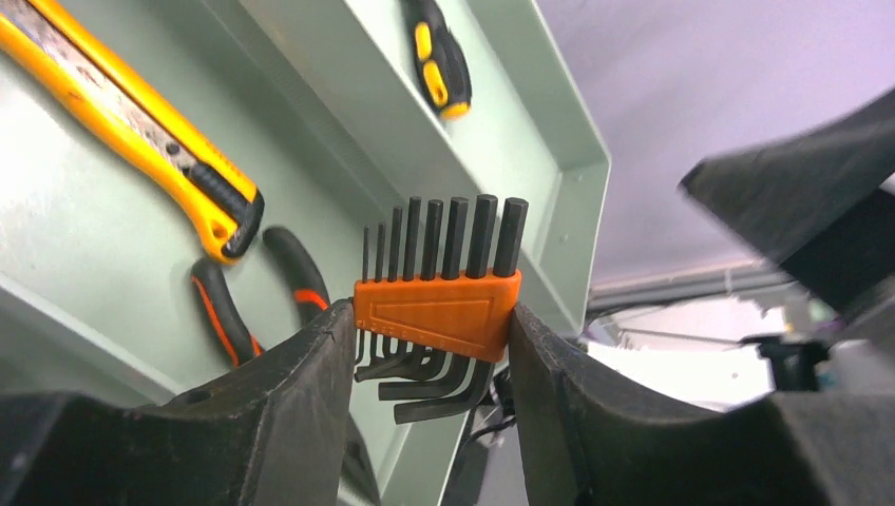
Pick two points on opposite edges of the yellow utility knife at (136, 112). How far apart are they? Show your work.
Real size ≈ 2.9 cm
Edge pixels: (105, 144), (156, 92)
Apparent size = √((156 − 105)² + (144 − 92)²) = 73 px
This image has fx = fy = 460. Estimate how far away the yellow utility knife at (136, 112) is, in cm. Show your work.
Distance = focal length × real size ÷ apparent size = 460 × 2.9 ÷ 73 = 18.3 cm
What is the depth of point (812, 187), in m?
0.172
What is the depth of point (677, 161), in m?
0.562
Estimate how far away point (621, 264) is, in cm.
73.7
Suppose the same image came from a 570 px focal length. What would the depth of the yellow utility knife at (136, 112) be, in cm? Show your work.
Distance = focal length × real size ÷ apparent size = 570 × 2.9 ÷ 73 = 22.6 cm
